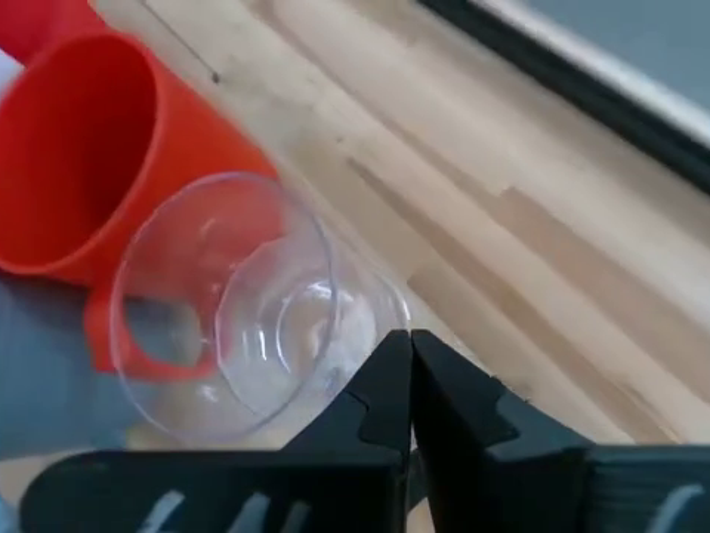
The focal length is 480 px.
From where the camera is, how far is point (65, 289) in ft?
0.587

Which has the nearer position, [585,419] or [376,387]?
[376,387]

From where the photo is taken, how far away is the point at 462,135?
35.6cm

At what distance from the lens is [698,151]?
28.6 cm

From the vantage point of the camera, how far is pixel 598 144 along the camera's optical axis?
0.320m

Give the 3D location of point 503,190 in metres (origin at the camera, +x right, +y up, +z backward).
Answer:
(0.105, 0.054, -0.336)

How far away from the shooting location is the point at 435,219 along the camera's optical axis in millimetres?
349

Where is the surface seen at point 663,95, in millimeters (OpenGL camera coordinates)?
(202, 112, -305)

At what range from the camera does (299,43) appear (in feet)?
1.408

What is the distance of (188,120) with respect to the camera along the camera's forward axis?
0.155 metres

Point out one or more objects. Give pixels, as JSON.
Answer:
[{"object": "clear glass cup", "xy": [256, 320]}]

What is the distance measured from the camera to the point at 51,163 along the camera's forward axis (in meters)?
0.187

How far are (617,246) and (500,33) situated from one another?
0.601 feet

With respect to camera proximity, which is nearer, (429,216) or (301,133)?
(429,216)

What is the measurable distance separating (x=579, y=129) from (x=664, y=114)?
5.1 cm

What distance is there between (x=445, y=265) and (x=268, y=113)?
0.213 meters

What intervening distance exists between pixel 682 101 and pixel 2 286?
1.224 feet

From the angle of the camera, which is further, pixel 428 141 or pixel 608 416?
pixel 428 141
